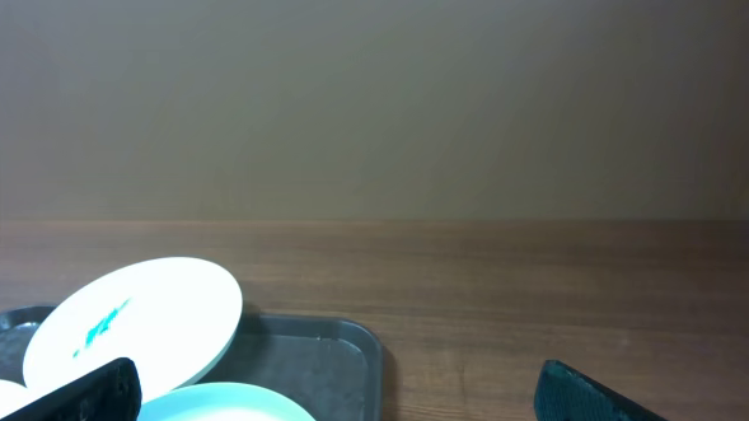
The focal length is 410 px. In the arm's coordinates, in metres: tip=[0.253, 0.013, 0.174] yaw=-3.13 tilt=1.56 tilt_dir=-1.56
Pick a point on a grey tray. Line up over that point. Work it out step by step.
Grey tray: at (307, 356)
Spot straight below the gripper: below the picture
Offset right in the picture ≈ -0.036 m
Offset up in the picture ≈ 0.211 m
Picture right, in the arm's axes = (cos(yaw), sin(yaw)) = (cos(-3.13), sin(-3.13)) = (-1.000, -0.012)
Picture up, in the arm's axes = (-sin(yaw), cos(yaw)) = (0.012, -1.000)
Move = offset right × picture right + offset up × picture up = -0.036 × (-1.000, -0.012) + 0.211 × (0.012, -1.000) = (0.039, -0.211) m
New position = tip + move = (0.253, 0.013) + (0.039, -0.211) = (0.292, -0.198) m
Length of the move = √(0.039² + (-0.211)²) = 0.215 m
Lined up to begin with (within 0.02 m)? 0.215 ≥ 0.02, so no
